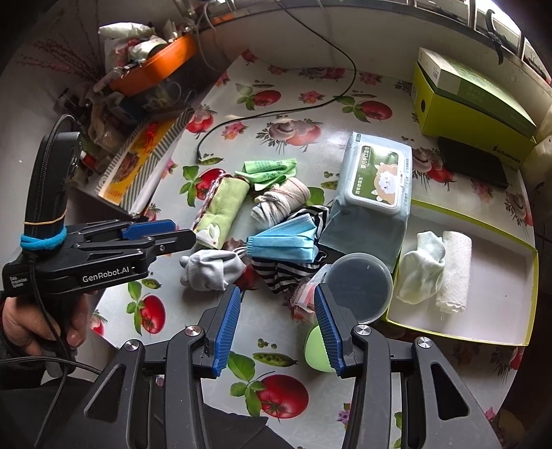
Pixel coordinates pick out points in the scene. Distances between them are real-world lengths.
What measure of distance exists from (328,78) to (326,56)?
64 mm

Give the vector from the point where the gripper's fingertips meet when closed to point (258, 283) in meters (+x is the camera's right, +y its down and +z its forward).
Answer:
(-0.024, 0.028, 0.147)

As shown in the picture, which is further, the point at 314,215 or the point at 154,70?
the point at 154,70

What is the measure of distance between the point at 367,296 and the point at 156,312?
322 mm

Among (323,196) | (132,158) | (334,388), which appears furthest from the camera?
(132,158)

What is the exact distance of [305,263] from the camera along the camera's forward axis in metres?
0.240

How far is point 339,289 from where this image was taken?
0.195 metres

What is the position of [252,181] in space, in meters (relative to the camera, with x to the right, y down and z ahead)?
(-0.036, -0.081, 0.317)

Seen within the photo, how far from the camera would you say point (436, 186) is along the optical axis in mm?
254

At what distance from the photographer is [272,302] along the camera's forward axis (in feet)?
0.863

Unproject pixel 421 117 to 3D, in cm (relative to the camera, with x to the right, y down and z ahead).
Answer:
(27.3, -21.9, 28.1)

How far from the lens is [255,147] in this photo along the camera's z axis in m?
0.367

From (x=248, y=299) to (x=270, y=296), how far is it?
31 mm

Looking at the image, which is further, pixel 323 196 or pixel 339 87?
pixel 339 87

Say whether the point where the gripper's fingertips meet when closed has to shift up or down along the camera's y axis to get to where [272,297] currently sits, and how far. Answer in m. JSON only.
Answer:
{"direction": "down", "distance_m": 0.044}

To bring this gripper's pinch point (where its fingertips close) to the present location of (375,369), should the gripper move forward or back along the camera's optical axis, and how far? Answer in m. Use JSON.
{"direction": "back", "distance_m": 0.075}

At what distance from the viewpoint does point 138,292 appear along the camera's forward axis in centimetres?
32.6

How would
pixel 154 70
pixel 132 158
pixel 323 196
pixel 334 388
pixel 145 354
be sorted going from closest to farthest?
pixel 145 354 < pixel 334 388 < pixel 323 196 < pixel 154 70 < pixel 132 158

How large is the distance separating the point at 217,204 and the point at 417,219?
0.944 ft

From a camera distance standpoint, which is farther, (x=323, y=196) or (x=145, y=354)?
(x=323, y=196)

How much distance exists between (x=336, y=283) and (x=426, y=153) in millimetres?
287

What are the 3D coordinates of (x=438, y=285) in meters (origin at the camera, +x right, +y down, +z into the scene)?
(0.190, 0.059, 0.189)

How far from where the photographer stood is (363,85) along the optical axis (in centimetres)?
37.3

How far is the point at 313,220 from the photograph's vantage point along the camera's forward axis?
25.9cm

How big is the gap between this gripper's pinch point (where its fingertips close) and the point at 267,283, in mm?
132

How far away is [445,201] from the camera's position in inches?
9.54

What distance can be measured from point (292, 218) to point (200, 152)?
269mm
